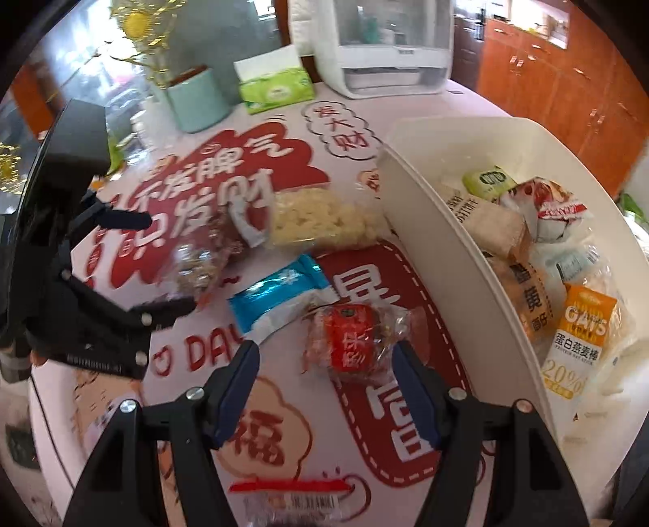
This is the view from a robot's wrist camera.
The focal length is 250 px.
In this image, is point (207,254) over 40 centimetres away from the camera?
no
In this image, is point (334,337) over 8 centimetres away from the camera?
yes
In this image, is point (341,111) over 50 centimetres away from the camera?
no
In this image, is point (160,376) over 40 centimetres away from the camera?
no
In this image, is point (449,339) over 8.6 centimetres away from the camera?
yes
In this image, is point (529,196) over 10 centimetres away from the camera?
yes
